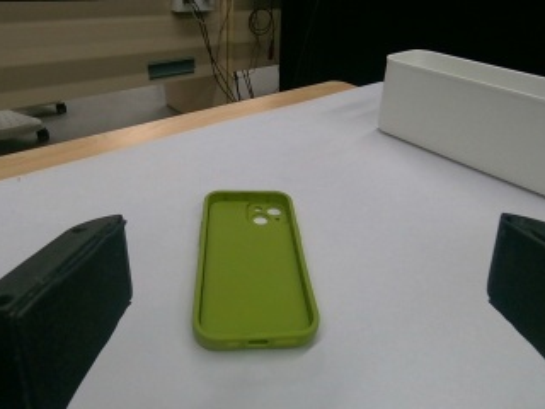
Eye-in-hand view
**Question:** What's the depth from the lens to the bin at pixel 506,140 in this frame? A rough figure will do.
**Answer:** About 38 centimetres.

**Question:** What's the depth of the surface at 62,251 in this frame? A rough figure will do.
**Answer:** About 7 centimetres.

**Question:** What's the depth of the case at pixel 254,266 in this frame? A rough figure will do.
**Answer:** About 27 centimetres.

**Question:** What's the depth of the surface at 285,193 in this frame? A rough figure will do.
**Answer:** About 33 centimetres.

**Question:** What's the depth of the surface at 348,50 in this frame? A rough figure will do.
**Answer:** About 129 centimetres.

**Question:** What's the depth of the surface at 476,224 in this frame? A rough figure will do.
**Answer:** About 33 centimetres.

